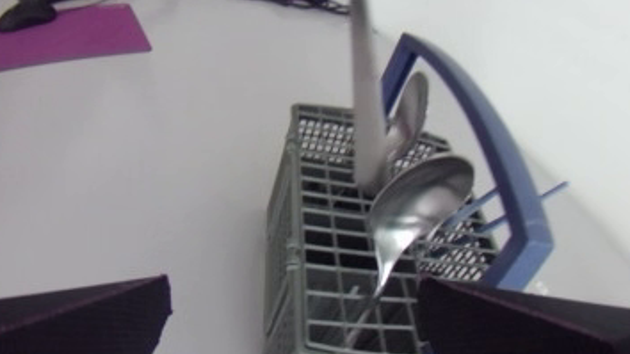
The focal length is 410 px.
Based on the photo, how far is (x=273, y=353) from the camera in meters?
0.24

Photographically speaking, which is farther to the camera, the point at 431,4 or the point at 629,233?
the point at 431,4

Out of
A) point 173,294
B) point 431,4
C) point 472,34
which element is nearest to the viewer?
point 173,294

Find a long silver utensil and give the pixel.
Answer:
(360, 43)

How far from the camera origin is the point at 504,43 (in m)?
0.69

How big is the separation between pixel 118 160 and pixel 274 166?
0.17 metres

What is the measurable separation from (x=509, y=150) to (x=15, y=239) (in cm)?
37.6

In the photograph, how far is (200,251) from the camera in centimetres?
34.0

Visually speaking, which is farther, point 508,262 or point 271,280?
point 271,280

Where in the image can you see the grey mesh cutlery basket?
(315, 257)

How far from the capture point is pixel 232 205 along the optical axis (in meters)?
0.39

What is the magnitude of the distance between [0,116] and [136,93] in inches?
7.41

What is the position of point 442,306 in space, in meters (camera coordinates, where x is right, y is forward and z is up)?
(0.031, 0.090, -0.031)

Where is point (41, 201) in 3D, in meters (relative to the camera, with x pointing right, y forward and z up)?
(-0.260, 0.323, -0.023)

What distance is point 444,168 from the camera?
189 millimetres

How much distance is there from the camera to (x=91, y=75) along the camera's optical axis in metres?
0.50

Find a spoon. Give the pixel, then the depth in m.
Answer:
[413, 212], 0.195 m

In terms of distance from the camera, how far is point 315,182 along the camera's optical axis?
0.897 feet

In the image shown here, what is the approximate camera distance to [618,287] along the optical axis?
466 millimetres

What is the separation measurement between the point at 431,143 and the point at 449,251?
0.373 ft
